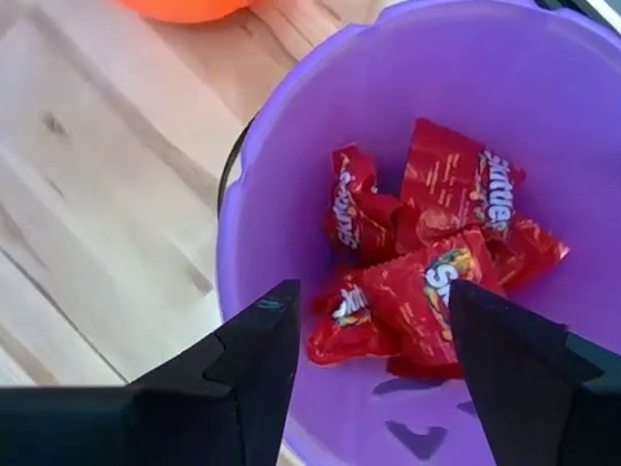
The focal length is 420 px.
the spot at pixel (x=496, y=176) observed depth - 21.2 cm
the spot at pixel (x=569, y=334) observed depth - 7.2 cm
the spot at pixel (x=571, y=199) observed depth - 19.5 cm
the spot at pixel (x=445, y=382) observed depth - 22.6 cm
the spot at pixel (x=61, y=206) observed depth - 29.4 cm
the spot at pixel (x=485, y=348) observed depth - 8.4 cm
